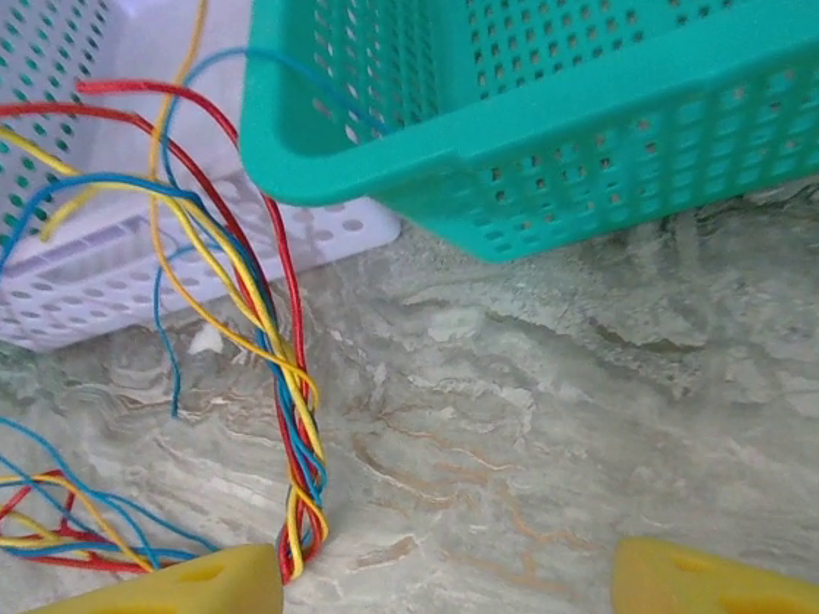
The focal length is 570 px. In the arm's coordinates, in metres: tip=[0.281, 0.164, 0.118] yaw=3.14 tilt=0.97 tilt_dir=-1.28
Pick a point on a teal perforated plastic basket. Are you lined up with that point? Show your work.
Teal perforated plastic basket: pixel (553, 123)
Where the gripper would land, going straight down: (576, 600)
Gap right in the picture ≈ 0.027 m (as if seen from straight overhead; perspective puts the point's pixel left of the landing spot)
Gap up in the picture ≈ 0.084 m
Picture right, in the arm's axes = (cos(yaw), sin(yaw)) = (cos(3.14), sin(3.14)) = (-1.000, 0.002)
Picture up, in the arm's axes = (-sin(yaw), cos(yaw)) = (-0.002, -1.000)
Move = gap right × picture right + gap up × picture up = 0.027 × (-1.000, 0.002) + 0.084 × (-0.002, -1.000) = (-0.027, -0.084) m
Target = tip + move = (0.281, 0.164) + (-0.027, -0.084) = (0.254, 0.080) m
Length of the move = √((-0.027)² + (-0.084)²) = 0.088 m
Lined up (within 0.02 m)? 0.088 ≥ 0.02, so no
